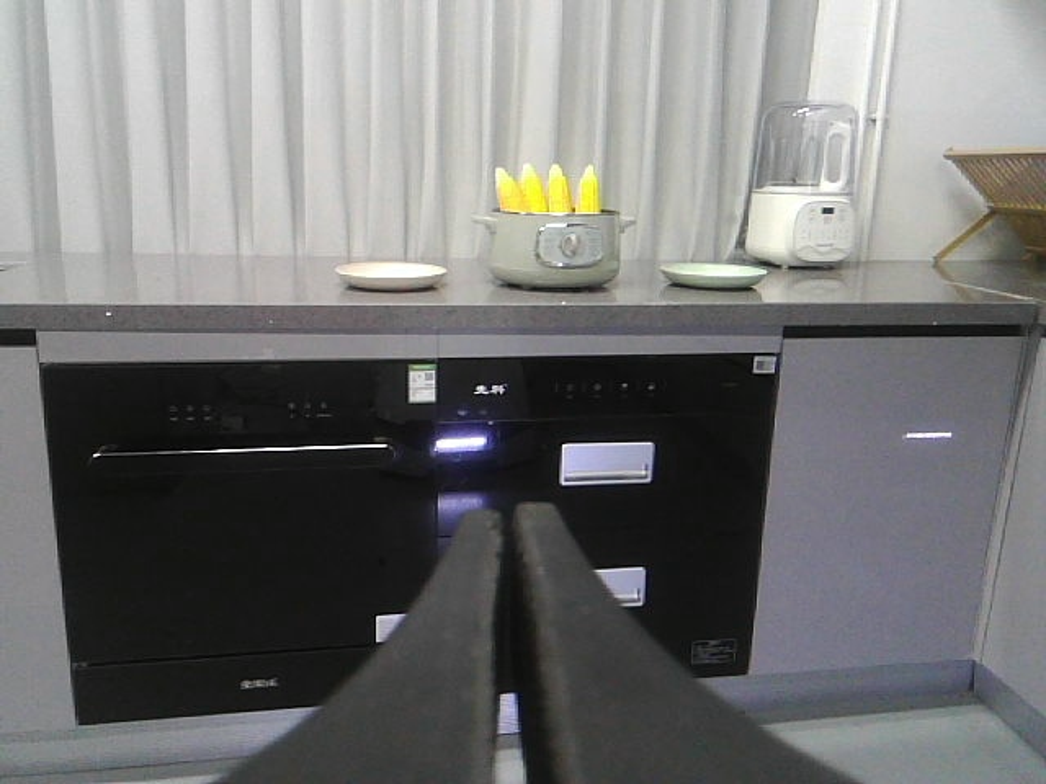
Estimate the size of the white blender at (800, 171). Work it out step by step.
Physical span ~ 36.2 cm
Endpoints: (800, 103), (800, 265)
Apparent span = 265 - 103 = 162 px
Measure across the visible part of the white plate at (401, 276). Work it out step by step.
Physical span ~ 17.9 cm
Endpoints: (339, 276), (443, 276)
Apparent span = 443 - 339 = 104 px
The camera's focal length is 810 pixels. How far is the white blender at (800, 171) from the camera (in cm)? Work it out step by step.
Distance from the camera = focal length * physical span / apparent span = 810 * 36.2 / 162 = 181.0 cm
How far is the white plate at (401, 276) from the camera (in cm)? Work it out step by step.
Distance from the camera = focal length * physical span / apparent span = 810 * 17.9 / 104 = 139.4 cm
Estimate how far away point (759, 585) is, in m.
1.50
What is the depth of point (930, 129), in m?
2.00
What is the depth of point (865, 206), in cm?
201.8
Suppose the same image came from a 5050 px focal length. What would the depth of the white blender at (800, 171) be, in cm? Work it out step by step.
Distance from the camera = focal length * physical span / apparent span = 5050 * 36.2 / 162 = 1128.5 cm
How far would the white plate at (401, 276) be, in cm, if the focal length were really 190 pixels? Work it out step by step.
Distance from the camera = focal length * physical span / apparent span = 190 * 17.9 / 104 = 32.7 cm
